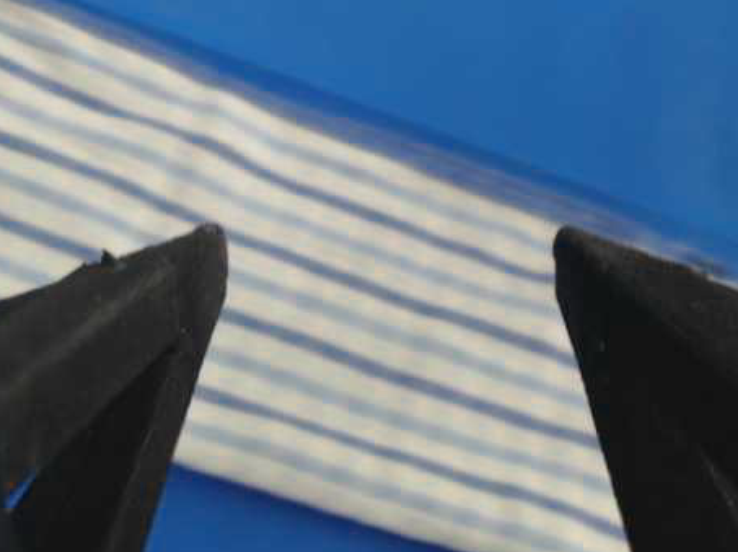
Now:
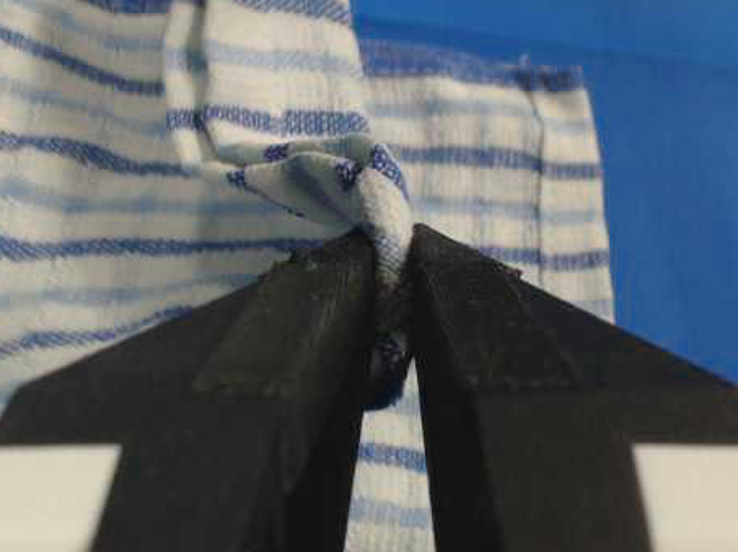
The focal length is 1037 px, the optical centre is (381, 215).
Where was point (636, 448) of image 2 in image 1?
moved
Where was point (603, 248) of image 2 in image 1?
hidden
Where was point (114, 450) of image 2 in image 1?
moved
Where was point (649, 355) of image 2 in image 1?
on the gripper
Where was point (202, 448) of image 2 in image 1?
on the gripper
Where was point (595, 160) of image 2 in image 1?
hidden
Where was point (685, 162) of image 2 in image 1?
out of view
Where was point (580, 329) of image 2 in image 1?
on the gripper
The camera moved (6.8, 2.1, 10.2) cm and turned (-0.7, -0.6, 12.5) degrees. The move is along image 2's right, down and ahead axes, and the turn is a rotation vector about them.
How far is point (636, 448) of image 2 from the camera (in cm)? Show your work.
Match in image 1: it moved, so can't triangulate
Depth ~ 8.9 cm
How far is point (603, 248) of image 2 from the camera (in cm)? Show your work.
Match in image 1: hidden, so can't triangulate
Depth ~ 25.4 cm
